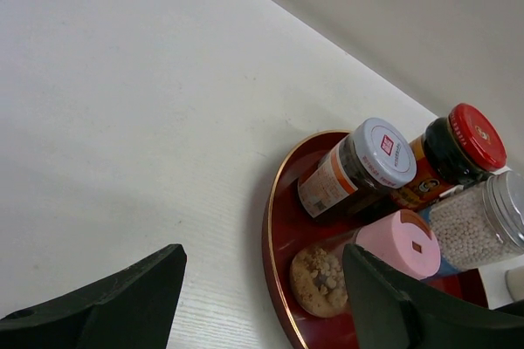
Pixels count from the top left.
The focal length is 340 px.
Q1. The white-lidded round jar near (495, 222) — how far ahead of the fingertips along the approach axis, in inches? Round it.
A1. 2 in.

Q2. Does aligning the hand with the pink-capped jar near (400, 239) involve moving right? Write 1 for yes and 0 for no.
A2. 1

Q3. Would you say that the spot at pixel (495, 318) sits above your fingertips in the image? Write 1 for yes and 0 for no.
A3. 0.

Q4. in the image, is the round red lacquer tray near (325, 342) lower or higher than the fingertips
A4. Lower.

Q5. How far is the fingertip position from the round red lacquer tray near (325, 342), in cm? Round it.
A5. 16 cm.

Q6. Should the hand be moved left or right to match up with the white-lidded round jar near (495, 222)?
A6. Right.

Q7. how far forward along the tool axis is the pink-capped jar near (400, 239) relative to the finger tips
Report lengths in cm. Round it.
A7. 4 cm.

